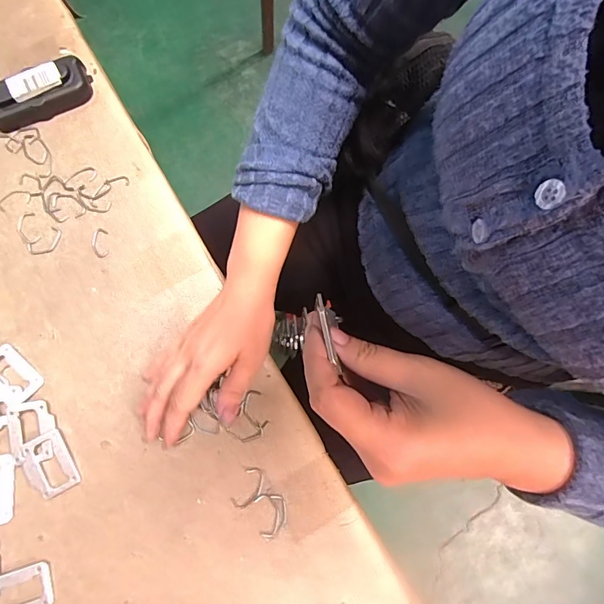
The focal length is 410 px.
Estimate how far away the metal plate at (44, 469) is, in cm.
34.6
